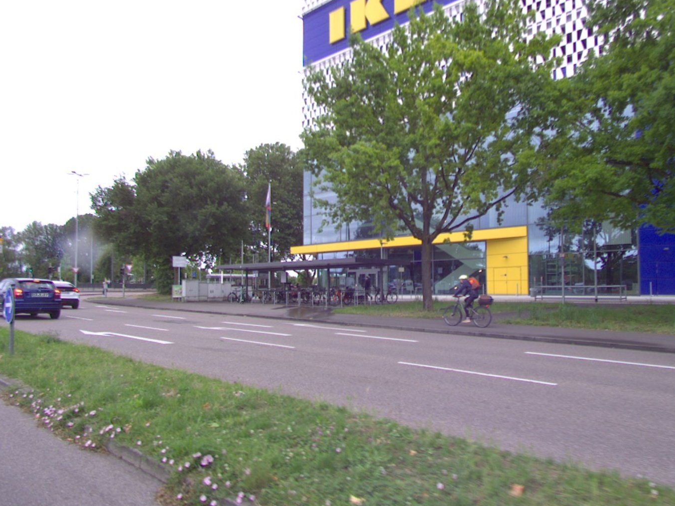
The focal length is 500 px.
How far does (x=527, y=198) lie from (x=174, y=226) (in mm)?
25939

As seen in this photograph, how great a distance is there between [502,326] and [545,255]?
792 inches

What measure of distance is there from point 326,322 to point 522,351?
1048 centimetres

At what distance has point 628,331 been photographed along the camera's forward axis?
49.6 ft

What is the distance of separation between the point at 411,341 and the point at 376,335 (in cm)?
220

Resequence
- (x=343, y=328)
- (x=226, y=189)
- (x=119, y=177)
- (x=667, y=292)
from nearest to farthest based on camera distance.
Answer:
(x=343, y=328) → (x=667, y=292) → (x=119, y=177) → (x=226, y=189)

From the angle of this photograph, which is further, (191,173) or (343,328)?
(191,173)

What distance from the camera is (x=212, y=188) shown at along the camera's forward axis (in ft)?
123

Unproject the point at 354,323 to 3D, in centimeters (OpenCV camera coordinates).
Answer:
(72, 275, 1987)

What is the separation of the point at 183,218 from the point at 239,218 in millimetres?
4022

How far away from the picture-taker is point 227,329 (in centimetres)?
1699

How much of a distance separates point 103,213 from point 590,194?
3676cm

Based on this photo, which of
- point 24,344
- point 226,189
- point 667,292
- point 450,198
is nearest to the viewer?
point 24,344

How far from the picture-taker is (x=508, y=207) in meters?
24.5

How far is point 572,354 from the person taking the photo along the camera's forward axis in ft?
34.7

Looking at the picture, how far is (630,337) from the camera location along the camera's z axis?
13.7 metres

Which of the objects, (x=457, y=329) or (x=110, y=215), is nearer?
(x=457, y=329)

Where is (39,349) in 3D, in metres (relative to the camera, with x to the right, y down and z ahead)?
(-5.60, 1.77, 9.74)

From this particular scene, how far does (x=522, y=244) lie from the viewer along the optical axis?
119ft

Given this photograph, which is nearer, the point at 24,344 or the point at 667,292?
the point at 24,344

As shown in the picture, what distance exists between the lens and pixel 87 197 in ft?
134

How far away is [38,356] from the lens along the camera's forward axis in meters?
8.16

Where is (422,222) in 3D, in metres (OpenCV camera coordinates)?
(4.04, -1.40, 23.41)
